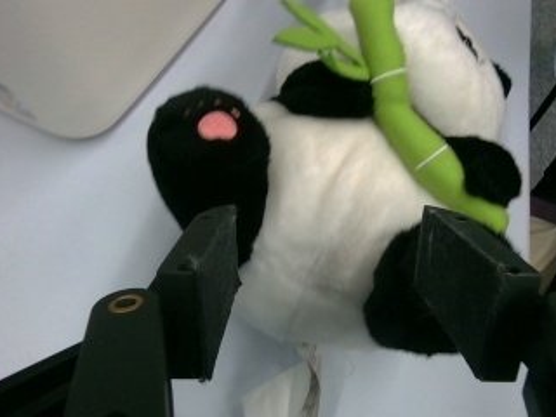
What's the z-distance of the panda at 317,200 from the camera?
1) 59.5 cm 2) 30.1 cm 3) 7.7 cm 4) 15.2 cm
4)
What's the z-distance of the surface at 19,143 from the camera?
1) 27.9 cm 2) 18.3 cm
1)
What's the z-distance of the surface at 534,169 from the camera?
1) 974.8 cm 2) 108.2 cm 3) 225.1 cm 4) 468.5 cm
2)
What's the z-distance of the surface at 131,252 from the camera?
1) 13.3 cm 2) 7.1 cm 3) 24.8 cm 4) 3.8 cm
3)
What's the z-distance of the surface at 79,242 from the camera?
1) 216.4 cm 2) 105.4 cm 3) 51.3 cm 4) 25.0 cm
4)
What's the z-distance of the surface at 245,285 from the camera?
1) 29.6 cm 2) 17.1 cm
2)
